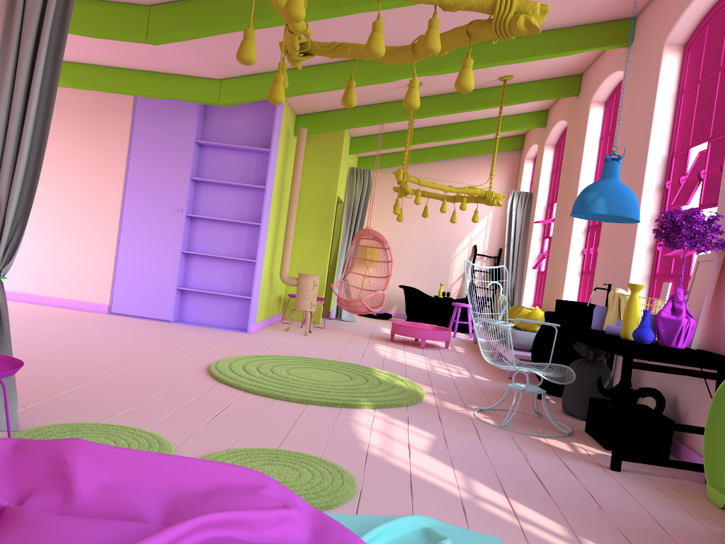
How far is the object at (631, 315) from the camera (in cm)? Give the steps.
Edge pixels: (637, 283), (627, 339)
Actual size ≈ 38.8 cm
Size in pixels = √((637 − 627)² + (339 − 283)²) = 57 px
Focal length ≈ 630 px
Depth = focal length × actual size ÷ size in pixels = 630 × 38.8 ÷ 57 = 428.8 cm
